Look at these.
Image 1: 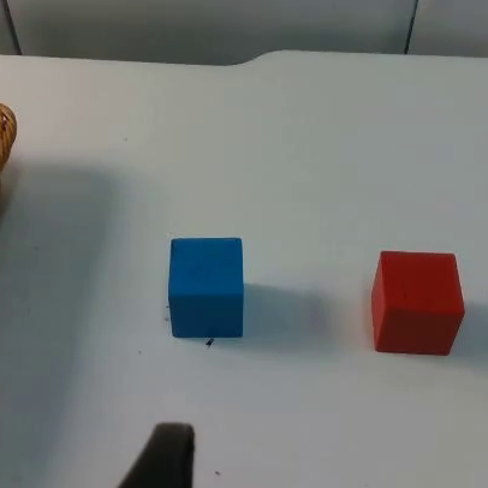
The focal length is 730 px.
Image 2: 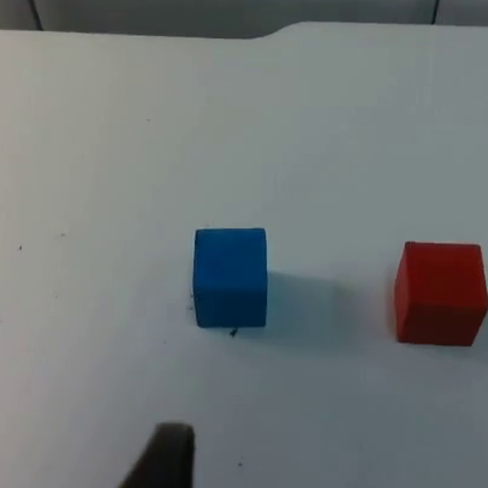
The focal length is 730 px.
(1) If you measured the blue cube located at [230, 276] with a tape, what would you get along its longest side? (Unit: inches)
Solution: about 2.7 in
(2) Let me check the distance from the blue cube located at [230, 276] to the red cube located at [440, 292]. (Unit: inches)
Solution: about 5.3 in
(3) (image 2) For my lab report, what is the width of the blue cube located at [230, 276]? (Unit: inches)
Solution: about 1.9 in
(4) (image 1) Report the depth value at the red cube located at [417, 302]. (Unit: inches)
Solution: about 18.2 in
